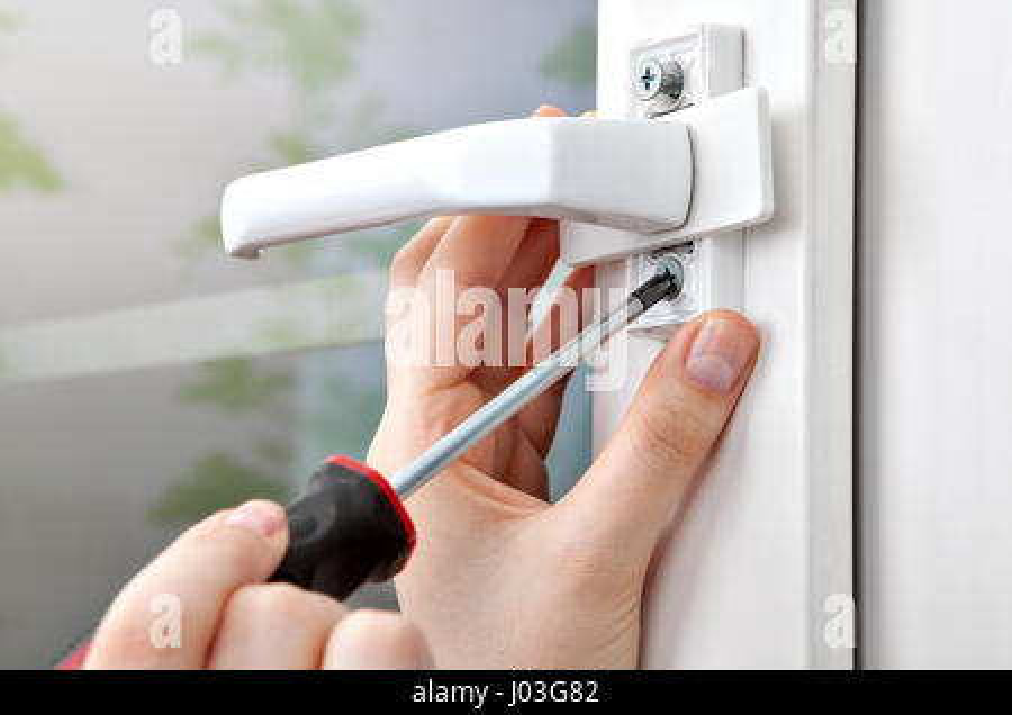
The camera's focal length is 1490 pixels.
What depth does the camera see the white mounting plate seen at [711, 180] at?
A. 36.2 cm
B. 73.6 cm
A
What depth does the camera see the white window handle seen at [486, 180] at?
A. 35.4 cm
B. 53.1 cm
A
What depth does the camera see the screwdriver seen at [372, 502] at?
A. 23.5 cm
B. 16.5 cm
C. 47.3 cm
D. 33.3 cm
D
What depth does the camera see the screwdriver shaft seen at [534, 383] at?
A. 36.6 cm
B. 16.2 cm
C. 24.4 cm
A
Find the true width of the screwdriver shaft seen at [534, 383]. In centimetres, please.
0.6 cm
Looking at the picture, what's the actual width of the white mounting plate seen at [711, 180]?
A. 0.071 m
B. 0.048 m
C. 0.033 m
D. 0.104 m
C
